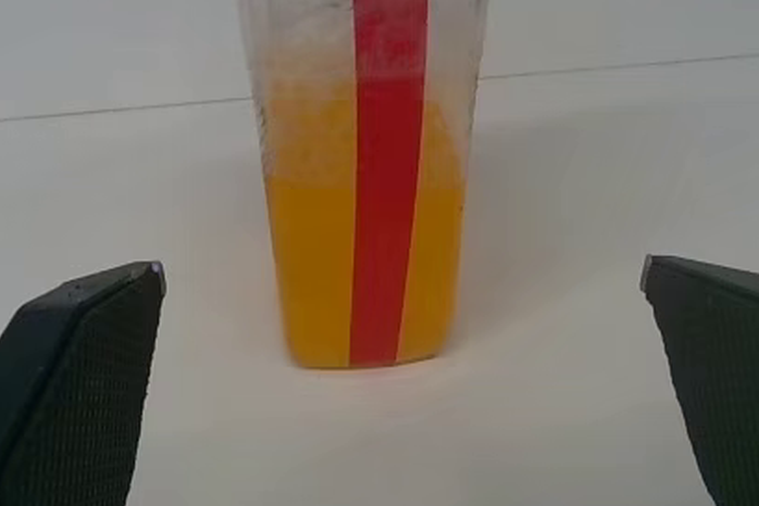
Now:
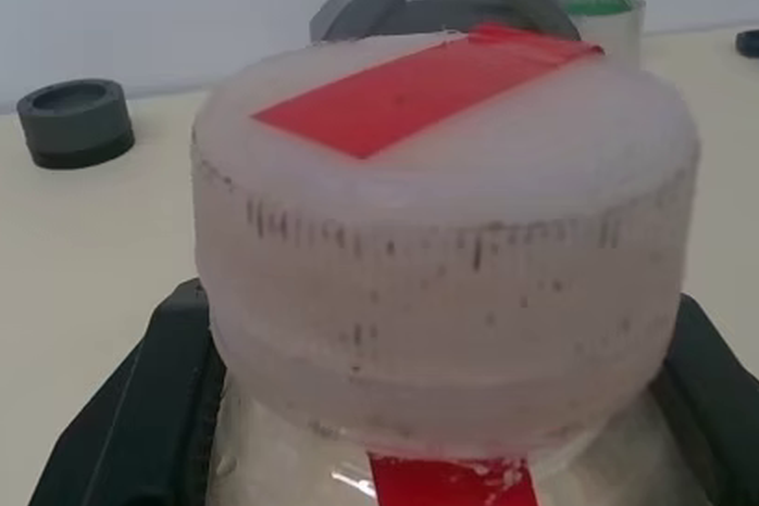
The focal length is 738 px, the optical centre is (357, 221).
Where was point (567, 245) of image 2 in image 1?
out of view
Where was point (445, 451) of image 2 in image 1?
moved
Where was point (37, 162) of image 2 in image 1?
out of view
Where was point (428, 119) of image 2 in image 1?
out of view
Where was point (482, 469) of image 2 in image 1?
moved
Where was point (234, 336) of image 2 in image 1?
out of view
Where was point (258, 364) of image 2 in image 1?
out of view
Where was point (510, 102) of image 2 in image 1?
out of view
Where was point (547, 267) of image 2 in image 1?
out of view
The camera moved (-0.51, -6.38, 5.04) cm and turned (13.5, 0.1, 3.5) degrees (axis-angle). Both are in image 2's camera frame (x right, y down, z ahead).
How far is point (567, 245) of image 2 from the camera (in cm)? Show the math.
Match in image 1: out of view, so can't triangulate
Estimated depth ≈ 5.7 cm
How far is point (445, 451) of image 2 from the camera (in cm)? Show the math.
Match in image 1: it moved, so can't triangulate
Estimated depth ≈ 6.1 cm
